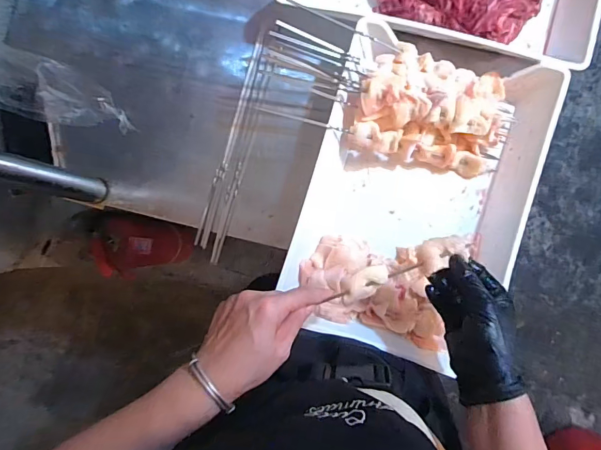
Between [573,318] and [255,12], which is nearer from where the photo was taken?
[255,12]

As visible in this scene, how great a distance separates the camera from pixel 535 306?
1.219 m

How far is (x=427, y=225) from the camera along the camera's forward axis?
20.70 inches

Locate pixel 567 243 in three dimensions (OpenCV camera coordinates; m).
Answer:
(0.829, 0.056, 1.230)

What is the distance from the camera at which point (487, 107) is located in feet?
1.631

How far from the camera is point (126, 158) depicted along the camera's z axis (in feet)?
1.896

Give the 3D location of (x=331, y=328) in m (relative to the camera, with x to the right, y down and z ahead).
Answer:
(0.038, 0.125, 0.489)

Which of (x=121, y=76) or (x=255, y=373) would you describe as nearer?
(x=255, y=373)

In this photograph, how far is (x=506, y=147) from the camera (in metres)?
0.518

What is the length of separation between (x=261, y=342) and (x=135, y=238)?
0.718 metres

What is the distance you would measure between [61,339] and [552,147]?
5.478 ft

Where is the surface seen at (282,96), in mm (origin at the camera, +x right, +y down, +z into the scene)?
(-24, -179, 565)

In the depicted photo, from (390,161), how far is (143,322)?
114.7 cm

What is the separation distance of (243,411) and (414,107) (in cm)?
37.6

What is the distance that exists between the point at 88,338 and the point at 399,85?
1.301 meters

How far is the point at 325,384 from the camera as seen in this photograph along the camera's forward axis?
1.252 ft

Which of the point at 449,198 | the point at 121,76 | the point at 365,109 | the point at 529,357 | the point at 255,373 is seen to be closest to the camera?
the point at 255,373

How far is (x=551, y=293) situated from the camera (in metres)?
1.227

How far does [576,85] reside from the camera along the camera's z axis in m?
1.228

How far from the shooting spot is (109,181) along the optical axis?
58.2cm

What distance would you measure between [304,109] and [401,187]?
17.3 centimetres

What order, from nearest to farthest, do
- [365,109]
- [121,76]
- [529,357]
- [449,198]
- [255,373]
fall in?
1. [255,373]
2. [365,109]
3. [449,198]
4. [121,76]
5. [529,357]

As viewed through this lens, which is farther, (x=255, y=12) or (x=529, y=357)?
(x=529, y=357)
